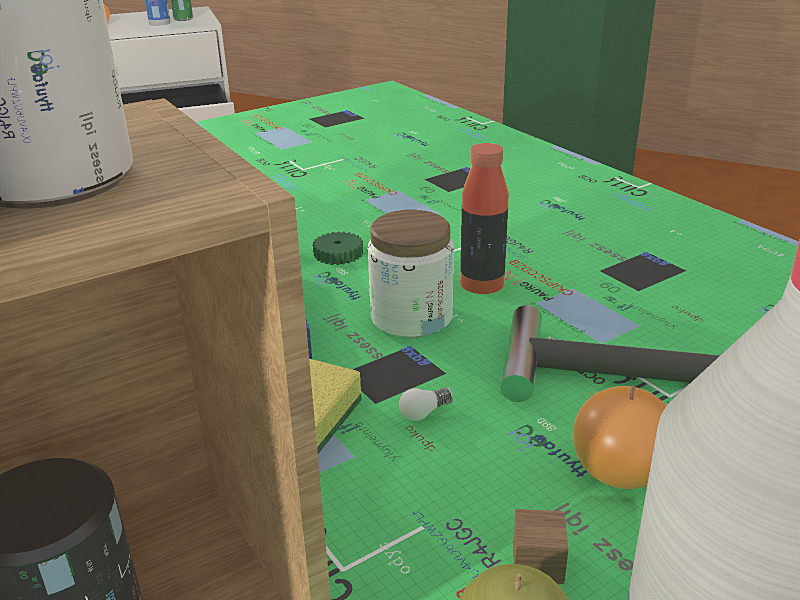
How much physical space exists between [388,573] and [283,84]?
11.908 feet

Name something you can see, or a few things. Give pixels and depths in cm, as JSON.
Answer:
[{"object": "block", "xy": [541, 541], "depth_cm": 50.4}, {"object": "hammer", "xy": [585, 358], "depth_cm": 69.1}]

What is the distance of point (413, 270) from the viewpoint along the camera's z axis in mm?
715

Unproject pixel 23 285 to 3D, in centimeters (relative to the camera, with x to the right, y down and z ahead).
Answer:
(-13.0, -0.5, 28.8)

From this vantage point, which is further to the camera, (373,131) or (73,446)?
(373,131)

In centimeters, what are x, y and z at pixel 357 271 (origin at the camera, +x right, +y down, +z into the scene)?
(-4.4, -3.0, 86.9)

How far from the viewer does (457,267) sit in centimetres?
87.3

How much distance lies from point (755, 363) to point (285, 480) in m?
0.246

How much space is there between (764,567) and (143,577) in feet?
1.270

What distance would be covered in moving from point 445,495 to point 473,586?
0.135 meters

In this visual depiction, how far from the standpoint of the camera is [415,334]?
0.748 m

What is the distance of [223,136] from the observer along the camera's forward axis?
1.241 m

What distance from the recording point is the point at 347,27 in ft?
11.883

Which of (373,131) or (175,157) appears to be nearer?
(175,157)

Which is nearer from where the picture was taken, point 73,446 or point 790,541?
point 790,541

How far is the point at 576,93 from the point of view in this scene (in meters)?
2.472

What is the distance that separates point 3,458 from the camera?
0.488 metres

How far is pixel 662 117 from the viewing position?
10.475 ft
